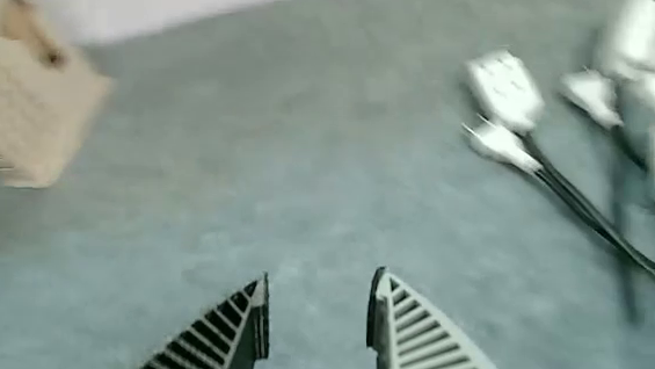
the plug located at [504, 88] range from camera (millimeters): 345
estimated width of the plug located at [504, 88] (millimeters): 36
